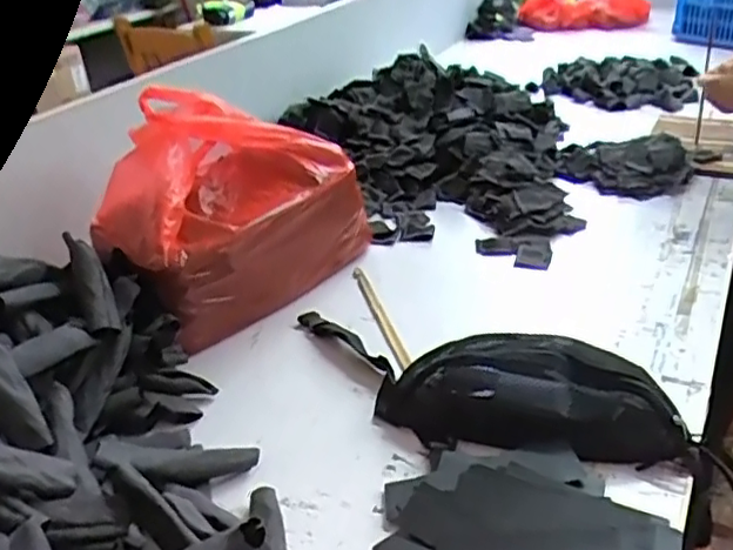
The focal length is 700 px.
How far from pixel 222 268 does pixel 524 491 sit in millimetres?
405

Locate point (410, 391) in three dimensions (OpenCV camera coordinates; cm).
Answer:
(4.7, 12.6, 75.2)

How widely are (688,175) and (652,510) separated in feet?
2.44

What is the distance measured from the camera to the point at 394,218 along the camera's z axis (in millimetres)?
1162

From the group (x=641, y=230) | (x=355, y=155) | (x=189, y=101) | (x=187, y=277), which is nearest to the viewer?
(x=187, y=277)

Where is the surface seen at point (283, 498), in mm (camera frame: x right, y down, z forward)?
(-78, 212, 661)

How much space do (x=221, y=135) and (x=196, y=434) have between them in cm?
39.6

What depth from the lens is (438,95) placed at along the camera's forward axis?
53.43 inches

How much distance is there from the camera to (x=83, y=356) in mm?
734

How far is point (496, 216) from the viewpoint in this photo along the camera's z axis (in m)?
1.11

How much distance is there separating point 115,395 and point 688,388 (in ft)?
2.01

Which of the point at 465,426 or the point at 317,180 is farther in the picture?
the point at 317,180

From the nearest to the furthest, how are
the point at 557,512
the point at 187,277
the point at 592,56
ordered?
the point at 557,512, the point at 187,277, the point at 592,56

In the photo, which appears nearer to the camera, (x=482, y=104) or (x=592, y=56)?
(x=482, y=104)

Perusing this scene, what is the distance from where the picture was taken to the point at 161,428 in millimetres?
747

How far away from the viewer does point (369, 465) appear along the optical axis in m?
0.70

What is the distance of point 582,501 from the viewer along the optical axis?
0.61m

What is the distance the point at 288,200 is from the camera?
874 mm

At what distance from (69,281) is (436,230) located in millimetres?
570

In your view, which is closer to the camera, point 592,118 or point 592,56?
point 592,118

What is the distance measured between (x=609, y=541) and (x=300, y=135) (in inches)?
24.50

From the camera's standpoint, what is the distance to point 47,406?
65.1 cm

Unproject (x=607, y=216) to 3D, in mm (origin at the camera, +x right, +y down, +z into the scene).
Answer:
(399, -96, 1154)
